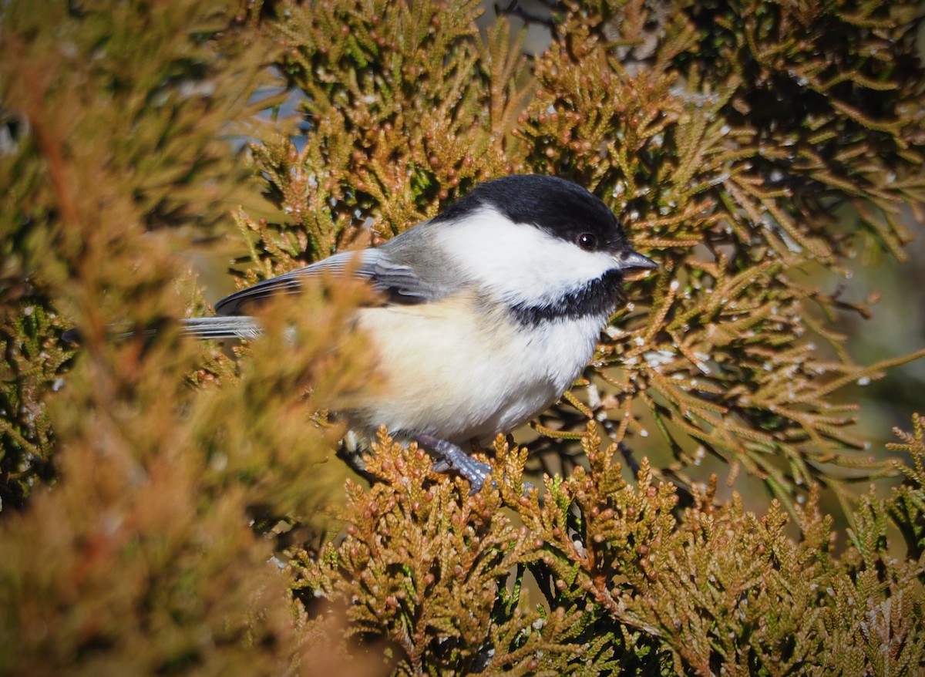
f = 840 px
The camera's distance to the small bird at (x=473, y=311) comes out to 7 inches.
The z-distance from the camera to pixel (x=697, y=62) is 8 inches.
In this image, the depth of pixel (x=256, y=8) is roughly 8 inches.
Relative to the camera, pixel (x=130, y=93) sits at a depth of 5 inches.
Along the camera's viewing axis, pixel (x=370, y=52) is 7 inches out.
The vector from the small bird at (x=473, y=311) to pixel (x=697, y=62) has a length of 3 inches.
